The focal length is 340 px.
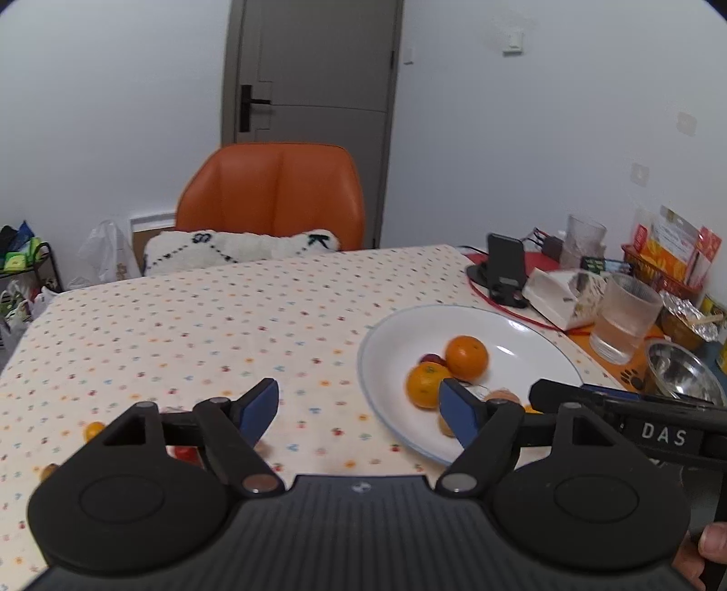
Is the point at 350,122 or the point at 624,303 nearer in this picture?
the point at 624,303

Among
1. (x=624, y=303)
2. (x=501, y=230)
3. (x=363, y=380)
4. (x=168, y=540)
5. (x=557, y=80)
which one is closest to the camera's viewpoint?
(x=168, y=540)

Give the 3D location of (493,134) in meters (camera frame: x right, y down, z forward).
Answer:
(0.472, -0.607, 1.041)

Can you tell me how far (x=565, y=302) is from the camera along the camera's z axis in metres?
0.383

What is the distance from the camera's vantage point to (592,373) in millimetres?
320

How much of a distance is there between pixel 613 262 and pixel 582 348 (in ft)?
0.805

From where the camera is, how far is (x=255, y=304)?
40.0cm

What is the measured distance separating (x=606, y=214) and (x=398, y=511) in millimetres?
963

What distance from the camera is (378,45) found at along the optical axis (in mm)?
1391

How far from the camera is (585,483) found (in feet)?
0.165

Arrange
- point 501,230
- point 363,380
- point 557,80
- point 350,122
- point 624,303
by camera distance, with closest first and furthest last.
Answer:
point 363,380 < point 624,303 < point 557,80 < point 501,230 < point 350,122

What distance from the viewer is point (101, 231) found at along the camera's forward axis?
44.55 inches

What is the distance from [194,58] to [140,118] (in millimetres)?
374

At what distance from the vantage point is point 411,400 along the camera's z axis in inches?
10.41

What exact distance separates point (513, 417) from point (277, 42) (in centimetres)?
175.8

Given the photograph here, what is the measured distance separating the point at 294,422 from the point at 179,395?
10.8 cm

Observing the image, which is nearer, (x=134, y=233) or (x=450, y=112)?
(x=450, y=112)

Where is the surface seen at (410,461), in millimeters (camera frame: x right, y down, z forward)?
(37, 116, 231)

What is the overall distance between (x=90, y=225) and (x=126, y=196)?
0.837 feet

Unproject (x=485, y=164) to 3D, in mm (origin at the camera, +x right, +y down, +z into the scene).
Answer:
(455, -516, 1116)

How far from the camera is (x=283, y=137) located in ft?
4.882

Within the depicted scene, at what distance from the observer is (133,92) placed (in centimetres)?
106.6
